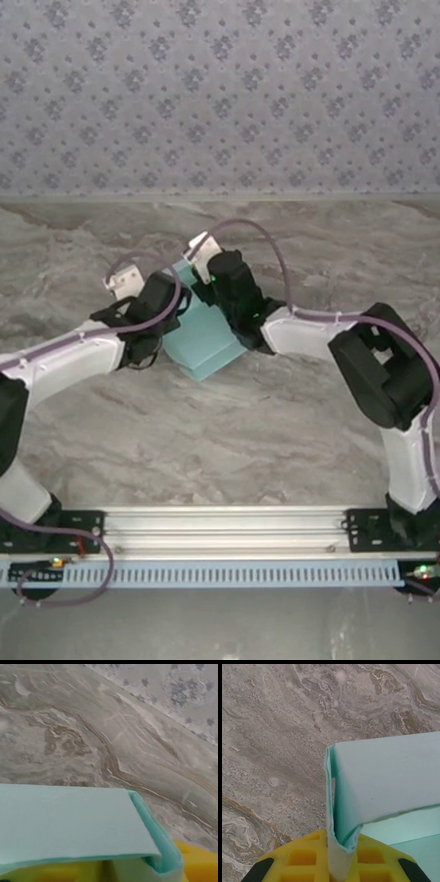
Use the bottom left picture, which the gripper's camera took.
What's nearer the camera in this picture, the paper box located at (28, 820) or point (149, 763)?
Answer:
paper box located at (28, 820)
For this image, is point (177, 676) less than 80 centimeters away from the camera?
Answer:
Yes
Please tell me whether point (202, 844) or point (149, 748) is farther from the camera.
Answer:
point (149, 748)
